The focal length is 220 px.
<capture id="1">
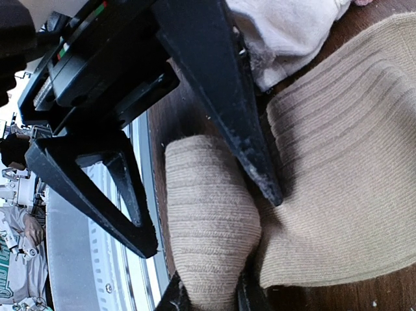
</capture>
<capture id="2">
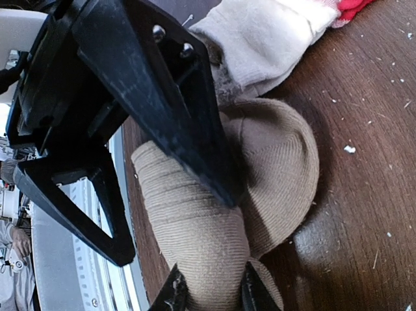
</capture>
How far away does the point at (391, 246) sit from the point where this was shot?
5.8 centimeters
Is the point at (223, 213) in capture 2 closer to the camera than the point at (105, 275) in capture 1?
yes
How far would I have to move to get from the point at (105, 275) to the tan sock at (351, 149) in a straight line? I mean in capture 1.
22.5 centimeters
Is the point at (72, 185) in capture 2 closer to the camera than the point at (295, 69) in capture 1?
no
